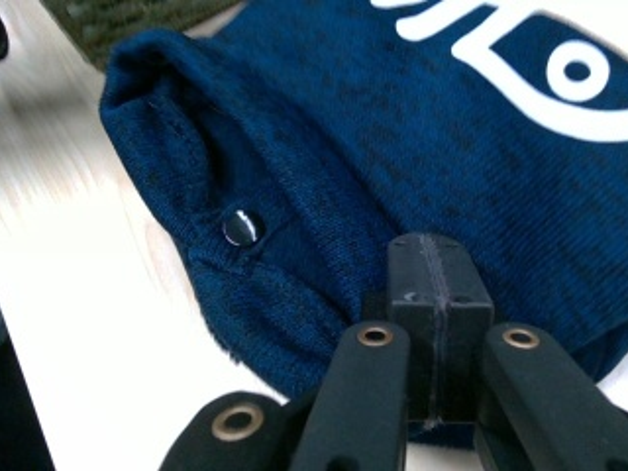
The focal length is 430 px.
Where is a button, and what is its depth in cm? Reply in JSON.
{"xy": [244, 228], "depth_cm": 15.3}
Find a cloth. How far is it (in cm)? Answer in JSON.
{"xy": [364, 120], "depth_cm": 16.4}
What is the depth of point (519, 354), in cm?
6.5
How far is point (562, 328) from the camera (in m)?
0.105
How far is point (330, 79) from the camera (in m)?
0.176
